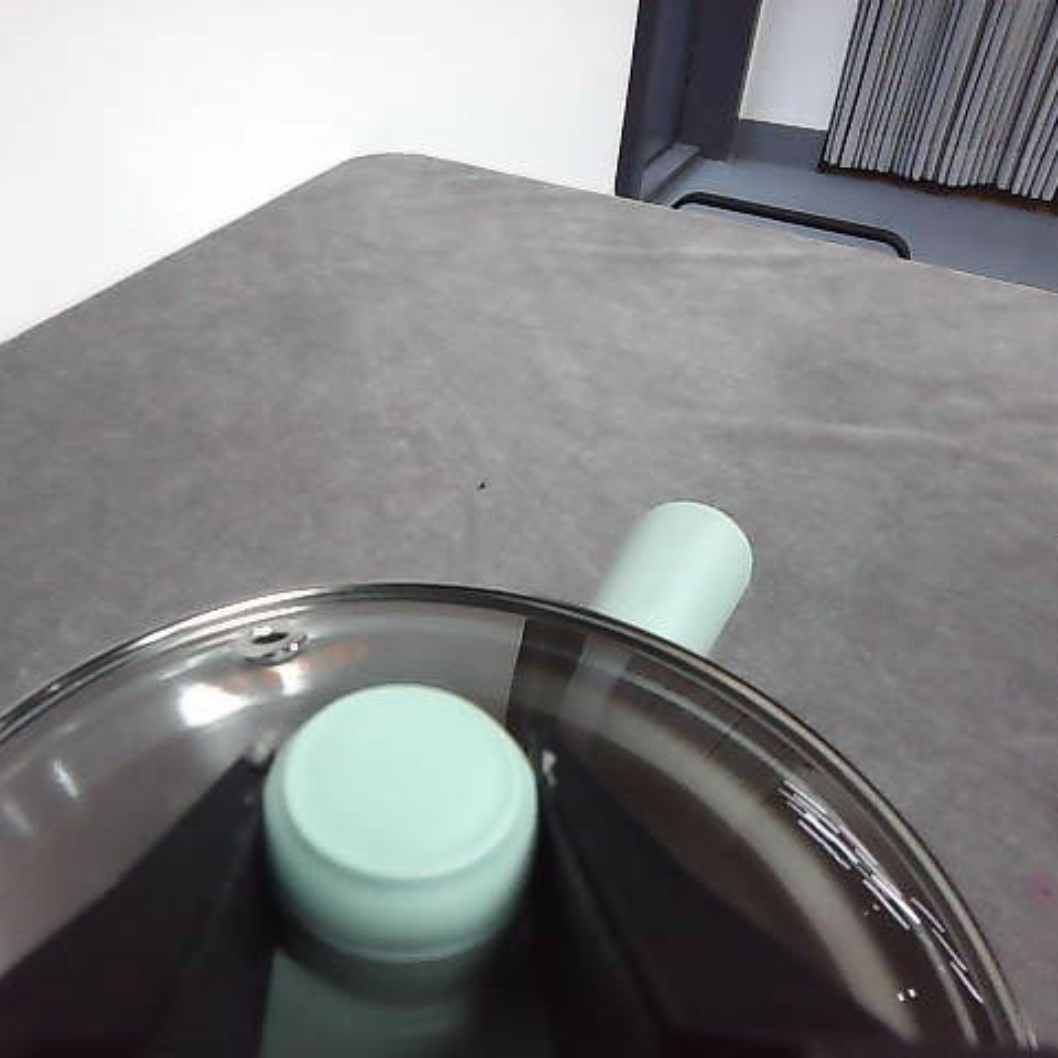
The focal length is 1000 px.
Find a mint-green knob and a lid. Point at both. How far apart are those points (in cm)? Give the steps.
Mint-green knob: at (402, 799), depth ≈ 10.9 cm
Lid: at (60, 794), depth ≈ 16.6 cm
Difference in the image plane ≈ 5.8 cm
Depth difference = 16.6 − 10.9 = 5.7 cm
Distance = √(difference in the image plane² + depth difference²) = √(5.8² + 5.7²) = 8.1 cm
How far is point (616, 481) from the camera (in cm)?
47.1
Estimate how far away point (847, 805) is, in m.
0.156
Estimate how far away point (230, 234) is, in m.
0.687
